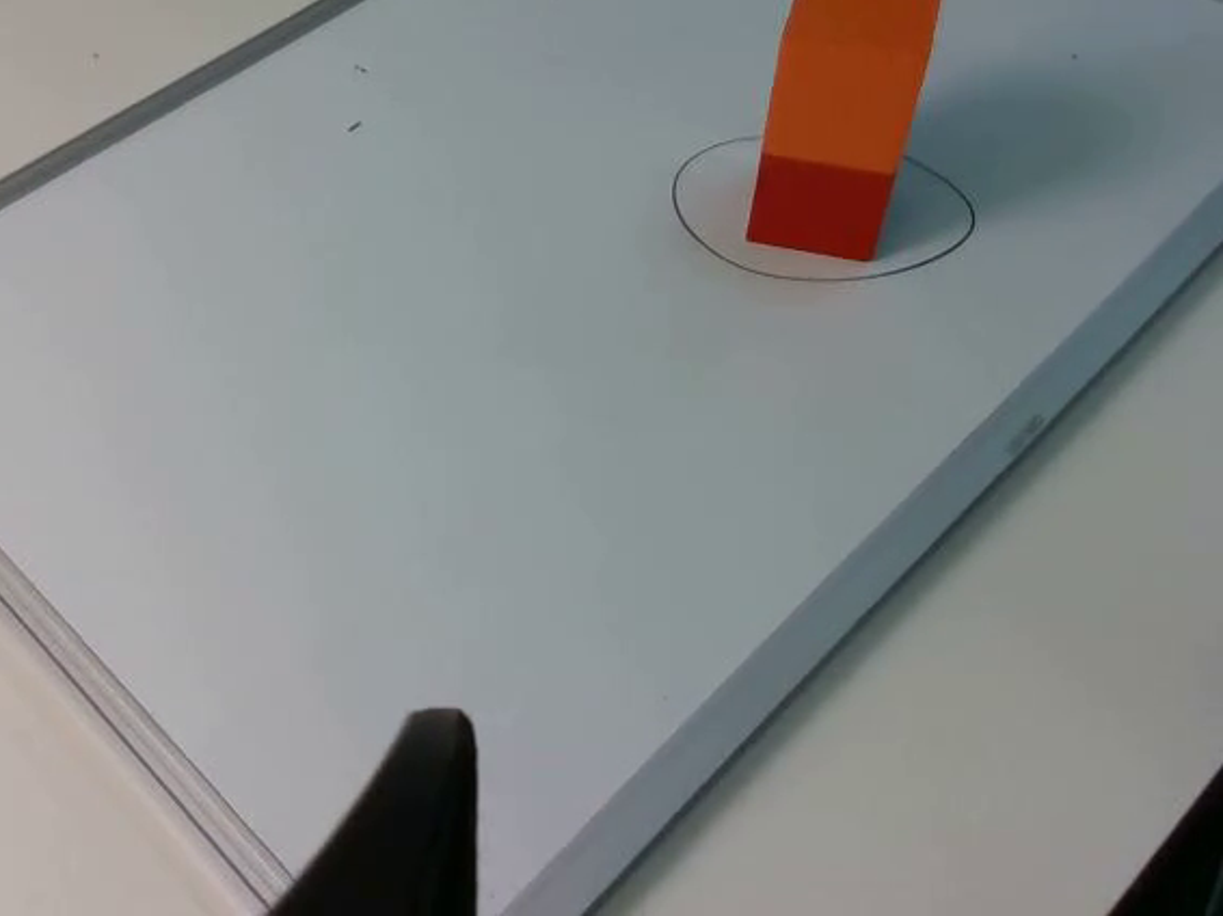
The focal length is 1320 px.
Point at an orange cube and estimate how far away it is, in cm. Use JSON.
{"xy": [861, 24], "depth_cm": 45.5}
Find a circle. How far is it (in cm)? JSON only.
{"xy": [932, 219], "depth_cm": 54.1}
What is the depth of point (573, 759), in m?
0.402
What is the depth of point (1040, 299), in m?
0.512
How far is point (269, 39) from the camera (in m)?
0.643
